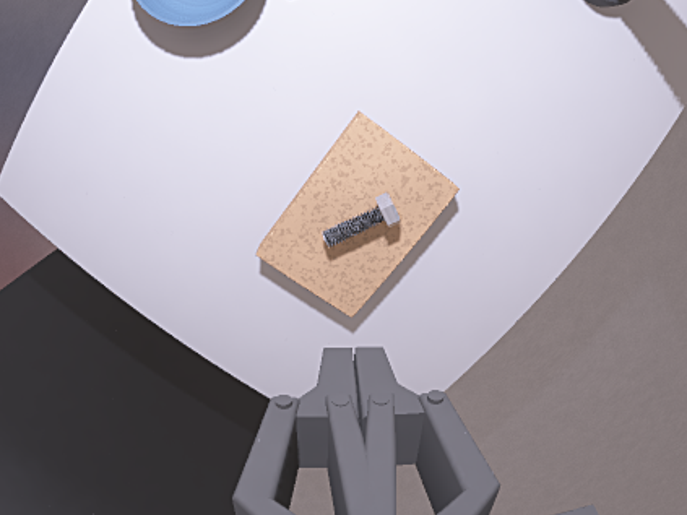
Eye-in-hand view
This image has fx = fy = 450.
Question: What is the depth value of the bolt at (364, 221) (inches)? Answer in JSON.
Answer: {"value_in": 14.3}

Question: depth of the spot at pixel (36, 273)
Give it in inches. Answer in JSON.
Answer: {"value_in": 27.7}

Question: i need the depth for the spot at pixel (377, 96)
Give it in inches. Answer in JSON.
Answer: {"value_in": 14.4}

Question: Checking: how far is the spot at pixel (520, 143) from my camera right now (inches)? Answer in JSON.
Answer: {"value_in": 15.2}

